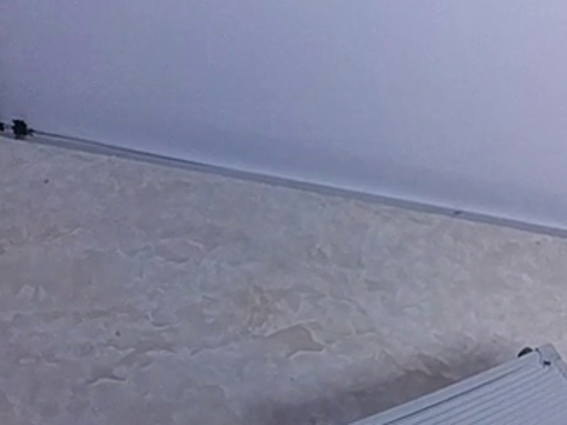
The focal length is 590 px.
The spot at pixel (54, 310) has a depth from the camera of 42.5 centimeters.
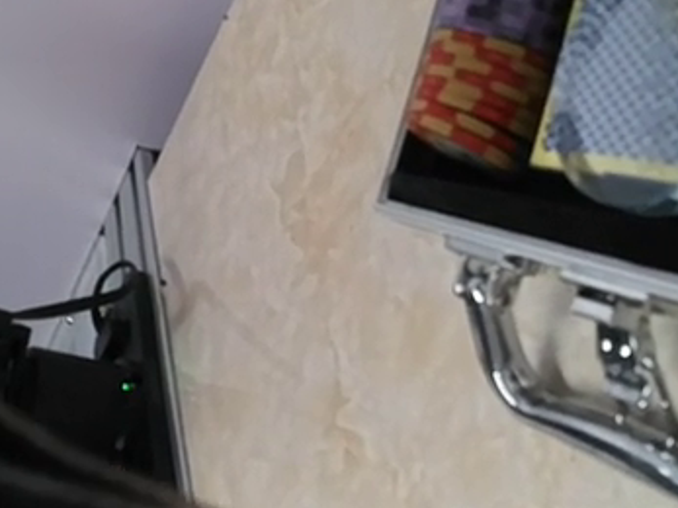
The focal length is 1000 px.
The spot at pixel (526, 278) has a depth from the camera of 28.0 centimeters.
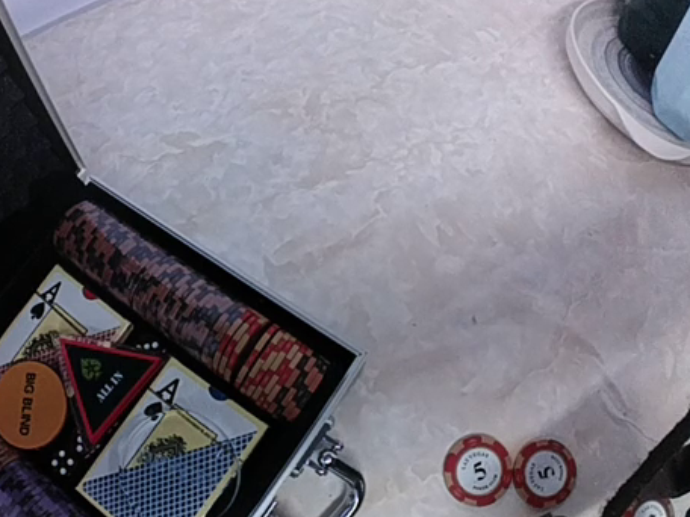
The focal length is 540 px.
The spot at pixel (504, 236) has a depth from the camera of 33.7 centimeters.
